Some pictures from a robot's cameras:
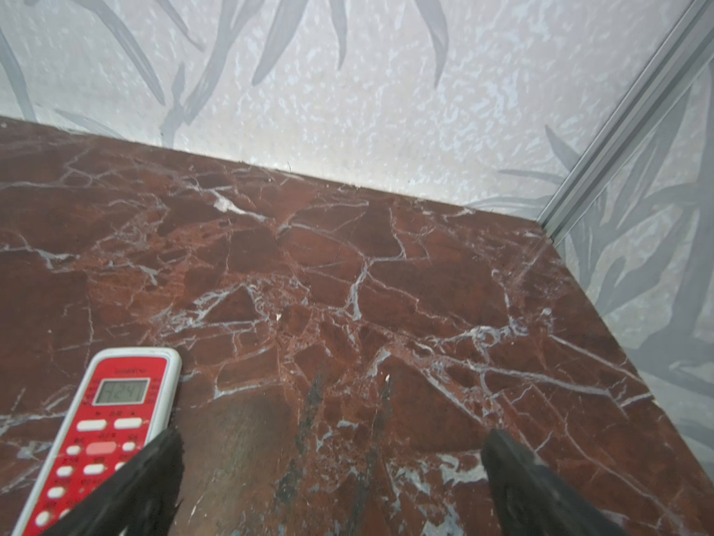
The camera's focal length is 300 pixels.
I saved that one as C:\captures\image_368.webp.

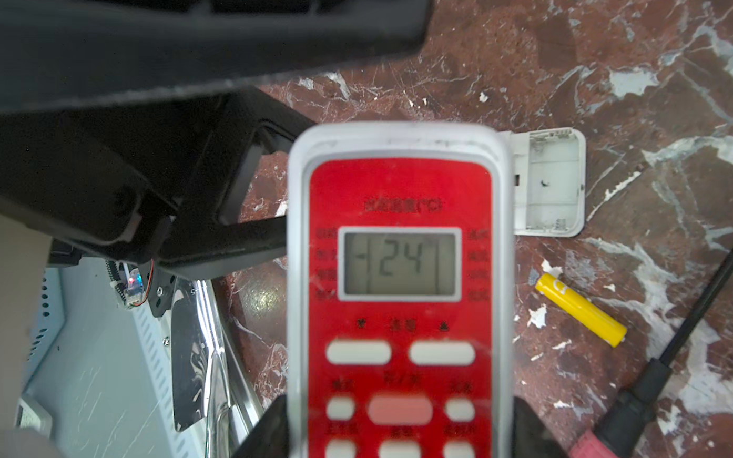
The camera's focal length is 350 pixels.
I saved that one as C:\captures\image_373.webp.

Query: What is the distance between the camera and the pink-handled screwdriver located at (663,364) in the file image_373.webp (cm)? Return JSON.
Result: {"estimate_cm": 14.7}
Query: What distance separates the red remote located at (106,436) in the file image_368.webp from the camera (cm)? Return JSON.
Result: {"estimate_cm": 15.6}
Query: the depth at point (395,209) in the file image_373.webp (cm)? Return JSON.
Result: {"estimate_cm": 8.0}
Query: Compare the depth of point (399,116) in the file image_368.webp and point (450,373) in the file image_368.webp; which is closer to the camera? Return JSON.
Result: {"estimate": "point (450,373) in the file image_368.webp"}
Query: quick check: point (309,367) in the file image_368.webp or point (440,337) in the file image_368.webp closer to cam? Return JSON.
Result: {"estimate": "point (309,367) in the file image_368.webp"}
